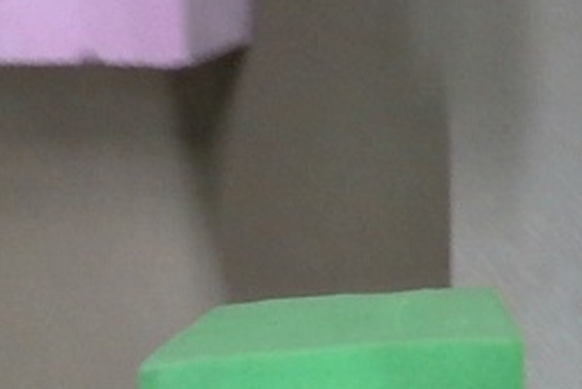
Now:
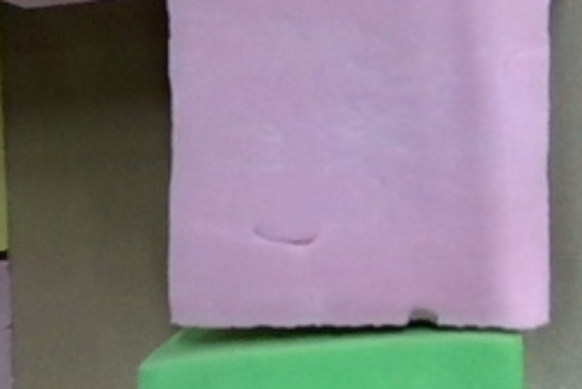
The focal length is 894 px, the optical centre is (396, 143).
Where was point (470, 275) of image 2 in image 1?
[123, 21]
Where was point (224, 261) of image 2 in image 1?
out of view
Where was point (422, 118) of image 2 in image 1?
out of view
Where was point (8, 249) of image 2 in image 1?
out of view
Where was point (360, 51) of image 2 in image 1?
out of view
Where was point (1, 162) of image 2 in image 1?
out of view
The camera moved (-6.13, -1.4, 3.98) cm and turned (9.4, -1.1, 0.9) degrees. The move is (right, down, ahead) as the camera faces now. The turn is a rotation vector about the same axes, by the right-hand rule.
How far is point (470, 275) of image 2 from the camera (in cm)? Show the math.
In image 1: (123, 21)
Lens distortion: small
With the camera's turn undone = (123, 21) rotated by (-9.4, 1.1, -0.9) degrees = (143, 173)
Parallax in x = 143 - 470 = -327 px
Pixels from centre = 143 - 396 = -253 px
Depth = (focal length * move right - pixels from centre * move ahead) / parallax = (894 * (-6.13) - (-253) * 3.98) / (-327) = (-5480.22 - (-1006.94)) / (-327) = -4473.28 / (-327) = 13.7 cm
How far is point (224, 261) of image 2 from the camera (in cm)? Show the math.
In image 1: out of view, so can't triangulate
Depth by eye: about 13.9 cm
